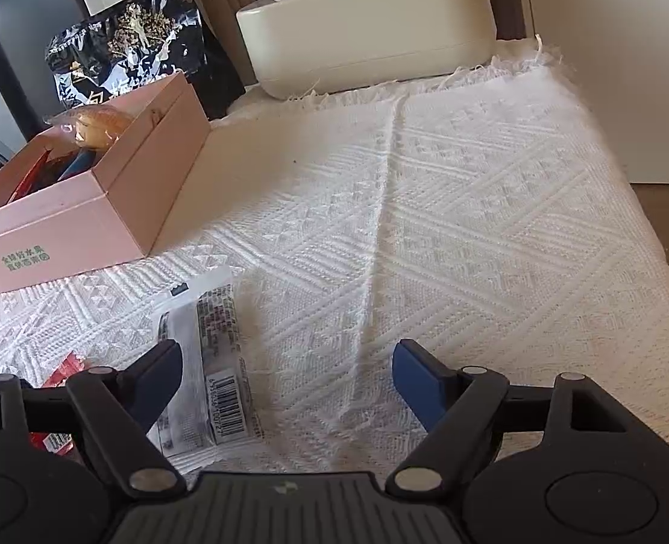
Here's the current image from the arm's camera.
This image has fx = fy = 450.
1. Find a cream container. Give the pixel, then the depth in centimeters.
(x=371, y=27), 34.4 centimetres
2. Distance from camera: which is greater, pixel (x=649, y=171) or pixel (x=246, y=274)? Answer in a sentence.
I'd go with pixel (x=649, y=171).
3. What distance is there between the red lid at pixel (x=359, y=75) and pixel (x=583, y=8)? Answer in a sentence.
No red lid in view, so I can't say.
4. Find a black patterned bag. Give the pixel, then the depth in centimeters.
(x=136, y=39), 40.9 centimetres
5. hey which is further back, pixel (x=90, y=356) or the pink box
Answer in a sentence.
The pink box sits farther back.
